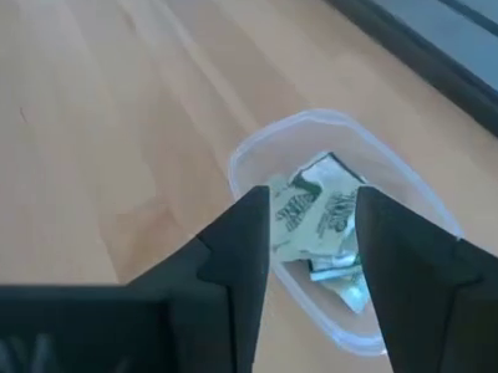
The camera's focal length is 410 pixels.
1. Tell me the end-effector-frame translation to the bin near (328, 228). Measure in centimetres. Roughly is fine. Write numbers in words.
Right two centimetres, down seven centimetres, forward eleven centimetres
